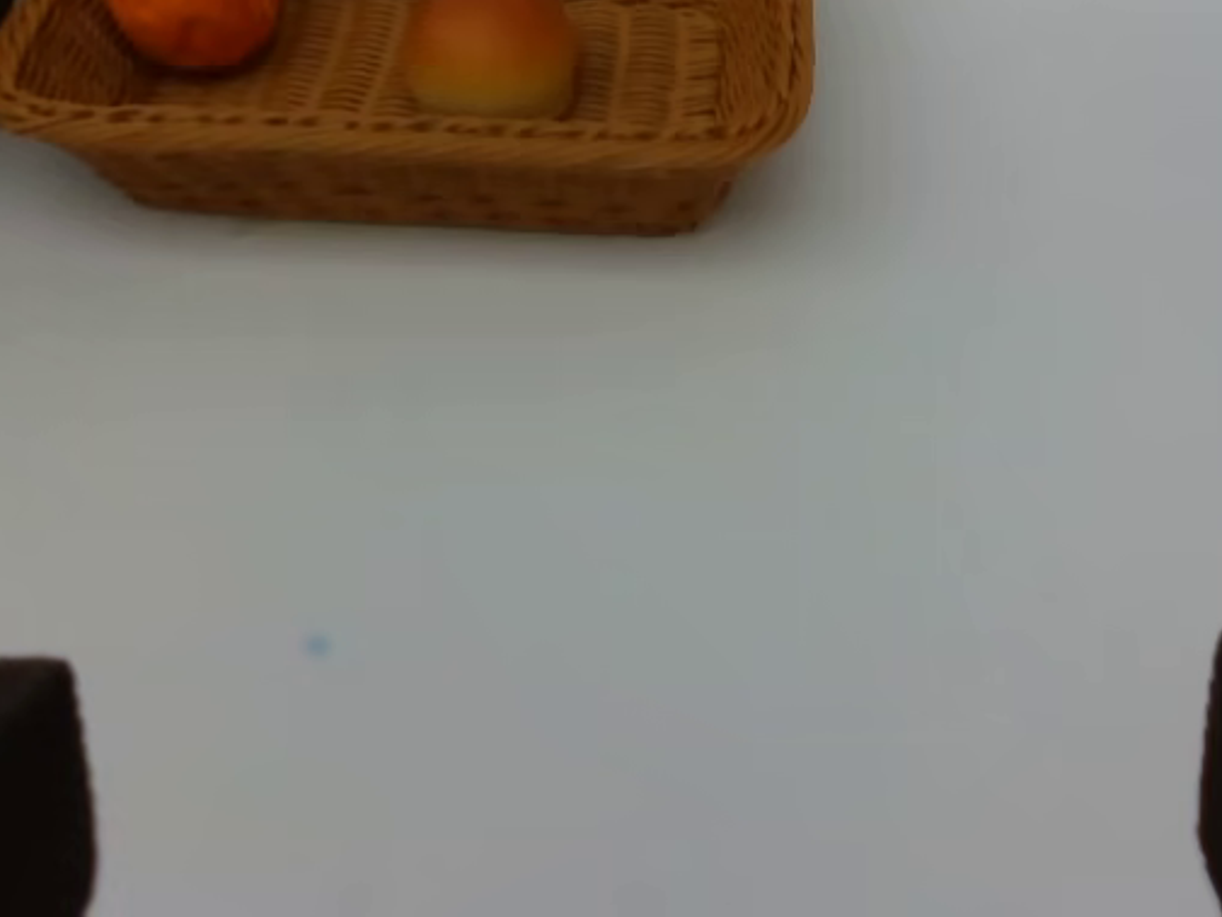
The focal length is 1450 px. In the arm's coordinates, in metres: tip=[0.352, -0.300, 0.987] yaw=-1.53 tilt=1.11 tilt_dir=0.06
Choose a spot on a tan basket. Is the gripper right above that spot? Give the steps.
Tan basket: at (758, 122)
Going straight down, the gripper lands: below the image
Gap right in the image ≈ 0.042 m
Gap up in the image ≈ 0.321 m
Image right, in the arm's axes = (cos(yaw), sin(yaw)) = (cos(-1.53), sin(-1.53)) = (0.041, -0.999)
Image up, in the arm's axes = (-sin(yaw), cos(yaw)) = (0.999, 0.041)
Move = gap right · image right + gap up · image up = 0.042 · (0.041, -0.999) + 0.321 · (0.999, 0.041) = (0.322, -0.029) m
Target = tip + move = (0.352, -0.300) + (0.322, -0.029) = (0.674, -0.329) m
Distance to move = √(0.322² + (-0.029)²) = 0.323 m
Lined up (within 0.02 m)? 0.323 ≥ 0.02, so no
